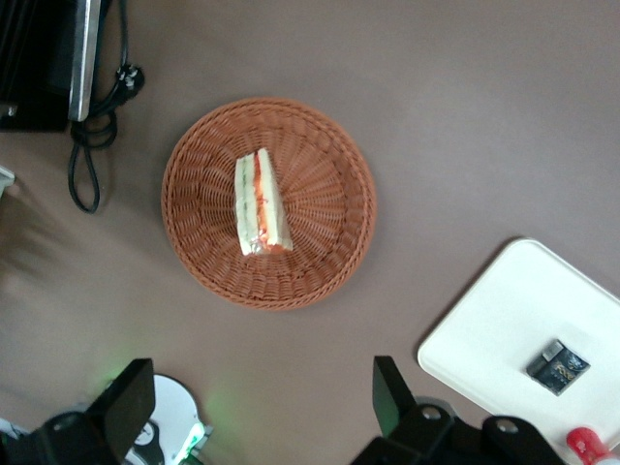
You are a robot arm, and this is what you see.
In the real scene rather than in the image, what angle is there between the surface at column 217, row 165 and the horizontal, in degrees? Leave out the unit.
5
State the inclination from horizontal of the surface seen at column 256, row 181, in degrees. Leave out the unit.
44
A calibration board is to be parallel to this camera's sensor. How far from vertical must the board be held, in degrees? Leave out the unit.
75
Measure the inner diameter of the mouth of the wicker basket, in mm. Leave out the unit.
275
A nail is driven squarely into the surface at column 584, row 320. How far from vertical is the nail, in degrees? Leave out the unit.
0
